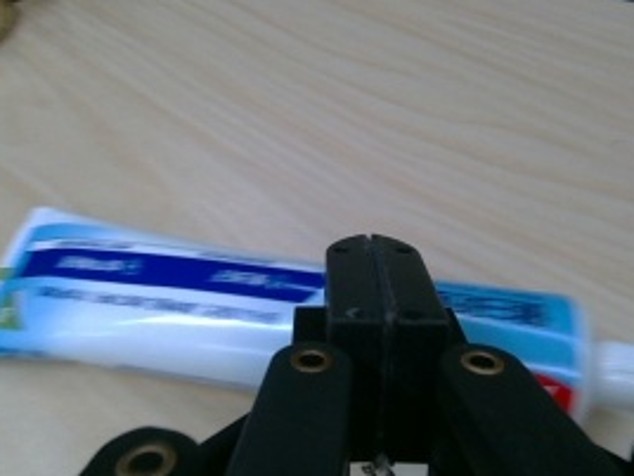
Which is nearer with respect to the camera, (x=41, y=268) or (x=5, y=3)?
(x=41, y=268)

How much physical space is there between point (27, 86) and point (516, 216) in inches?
9.15

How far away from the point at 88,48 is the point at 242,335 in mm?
199

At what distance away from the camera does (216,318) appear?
0.146 m

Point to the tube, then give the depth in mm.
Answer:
[171,311], 148 mm

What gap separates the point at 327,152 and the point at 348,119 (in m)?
0.022

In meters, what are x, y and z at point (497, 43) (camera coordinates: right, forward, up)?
(0.089, 0.252, 0.095)

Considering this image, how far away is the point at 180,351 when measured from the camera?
0.147 m

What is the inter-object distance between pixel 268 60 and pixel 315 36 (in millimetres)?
29

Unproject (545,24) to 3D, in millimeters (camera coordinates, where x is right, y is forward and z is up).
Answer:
(116, 260, 108)

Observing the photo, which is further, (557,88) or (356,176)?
(557,88)

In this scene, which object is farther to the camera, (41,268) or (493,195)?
(493,195)

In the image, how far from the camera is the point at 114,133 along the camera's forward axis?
227mm

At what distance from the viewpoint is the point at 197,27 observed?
0.270 metres

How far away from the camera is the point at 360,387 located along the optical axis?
0.249 ft

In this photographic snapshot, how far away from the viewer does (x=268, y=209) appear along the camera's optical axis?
0.653ft

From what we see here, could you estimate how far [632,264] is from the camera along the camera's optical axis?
17.8cm

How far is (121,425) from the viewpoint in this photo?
0.154m
